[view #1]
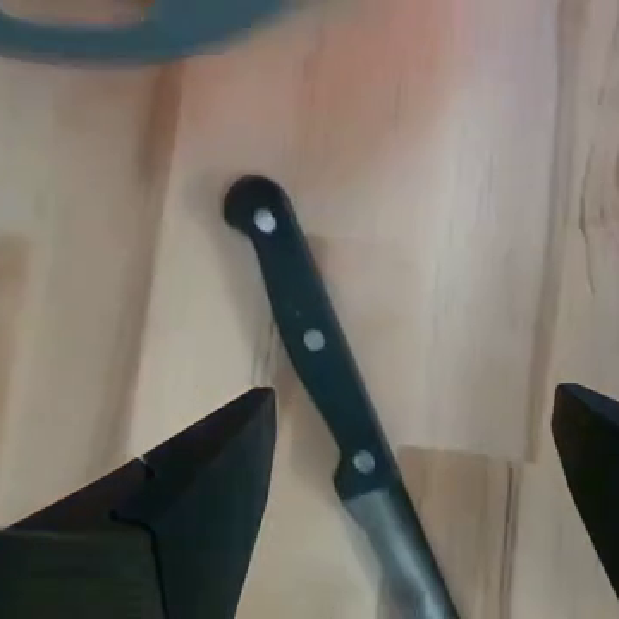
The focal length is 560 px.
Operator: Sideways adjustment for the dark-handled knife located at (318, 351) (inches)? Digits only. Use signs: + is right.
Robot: -1.1
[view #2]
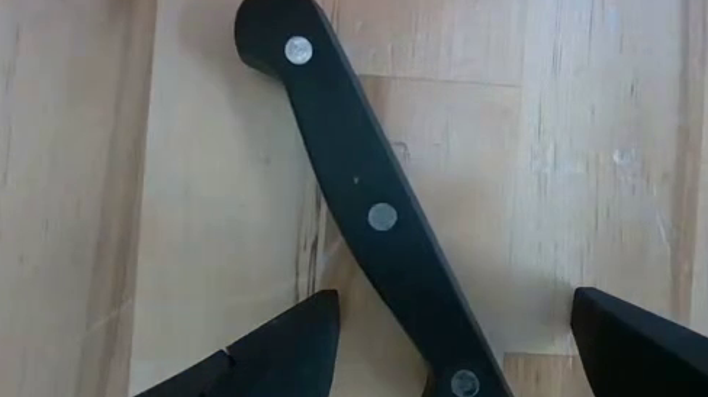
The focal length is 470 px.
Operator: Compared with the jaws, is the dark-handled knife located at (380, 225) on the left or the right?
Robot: left
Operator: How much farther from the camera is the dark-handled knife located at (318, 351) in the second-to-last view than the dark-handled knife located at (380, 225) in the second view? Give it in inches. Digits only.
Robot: 3.1
